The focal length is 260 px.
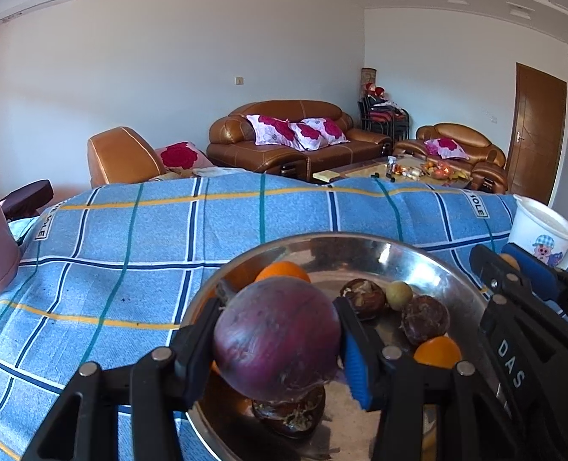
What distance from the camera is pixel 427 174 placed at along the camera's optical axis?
1659 mm

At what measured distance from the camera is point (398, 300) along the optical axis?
19.6cm

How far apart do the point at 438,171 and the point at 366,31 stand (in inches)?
138.23

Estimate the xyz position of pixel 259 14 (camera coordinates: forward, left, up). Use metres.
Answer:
(2.207, 0.258, 2.483)

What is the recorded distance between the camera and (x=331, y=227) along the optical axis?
27.7cm

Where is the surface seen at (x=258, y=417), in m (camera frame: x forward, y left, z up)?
(0.119, 0.013, -0.105)

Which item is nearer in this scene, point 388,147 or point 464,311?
point 464,311

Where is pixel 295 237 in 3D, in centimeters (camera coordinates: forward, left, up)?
(24.6, -1.1, -0.6)

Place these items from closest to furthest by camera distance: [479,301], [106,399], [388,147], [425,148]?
[106,399]
[479,301]
[425,148]
[388,147]

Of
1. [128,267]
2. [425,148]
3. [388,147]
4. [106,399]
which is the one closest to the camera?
[106,399]

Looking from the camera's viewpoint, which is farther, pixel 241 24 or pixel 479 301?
pixel 241 24

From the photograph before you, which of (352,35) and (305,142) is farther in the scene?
(352,35)

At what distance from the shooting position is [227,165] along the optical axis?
7.236 ft

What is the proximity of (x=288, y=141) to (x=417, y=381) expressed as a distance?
2.375 m

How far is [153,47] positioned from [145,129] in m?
0.798

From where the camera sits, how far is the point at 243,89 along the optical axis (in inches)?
98.70

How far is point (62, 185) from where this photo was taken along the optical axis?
1605 millimetres

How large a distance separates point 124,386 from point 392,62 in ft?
15.468

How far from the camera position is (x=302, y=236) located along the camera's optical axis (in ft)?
0.813

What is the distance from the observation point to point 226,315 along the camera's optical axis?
89mm

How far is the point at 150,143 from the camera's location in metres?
2.075

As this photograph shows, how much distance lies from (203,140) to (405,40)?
3579 mm

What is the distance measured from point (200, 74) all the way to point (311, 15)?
191.6cm
